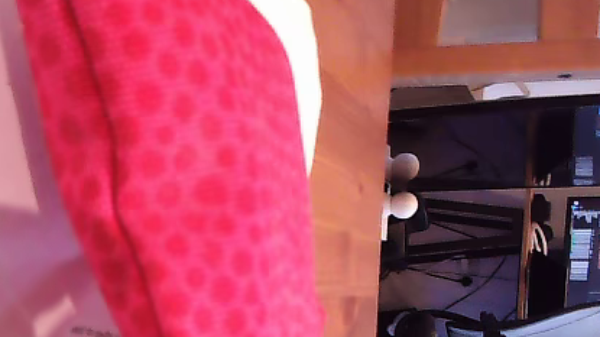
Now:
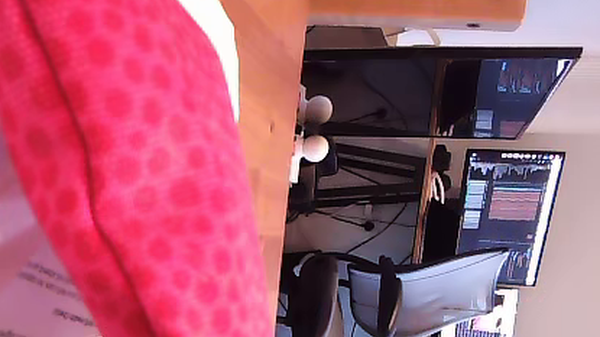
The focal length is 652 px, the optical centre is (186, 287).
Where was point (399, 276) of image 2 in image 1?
[504, 333]
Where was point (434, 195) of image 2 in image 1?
[535, 247]
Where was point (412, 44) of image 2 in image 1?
[500, 96]
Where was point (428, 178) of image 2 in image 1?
[528, 229]
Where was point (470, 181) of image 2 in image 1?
[574, 230]
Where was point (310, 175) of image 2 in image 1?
[399, 232]
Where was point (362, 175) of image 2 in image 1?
[455, 230]
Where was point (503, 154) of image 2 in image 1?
out of view
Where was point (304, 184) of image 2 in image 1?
[394, 241]
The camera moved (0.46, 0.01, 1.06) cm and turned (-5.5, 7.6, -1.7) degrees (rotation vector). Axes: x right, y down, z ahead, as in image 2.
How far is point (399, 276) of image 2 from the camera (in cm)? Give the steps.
Same point in image 1: (504, 333)
Lens distortion: small
With the camera's turn undone = (504, 333) rotated by (5.5, -7.6, 1.7) degrees = (402, 277)
Parallax in x = 402 - 399 = 3 px, too small to triangulate
Depth by eye ≈ 239.7 cm
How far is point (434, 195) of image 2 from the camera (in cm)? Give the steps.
Same point in image 1: (535, 247)
Lens distortion: small
With the camera's turn undone = (535, 247) rotated by (5.5, -7.6, 1.7) degrees = (435, 196)
Parallax in x = 435 - 434 = 1 px, too small to triangulate
Depth by eye ≈ 301.7 cm
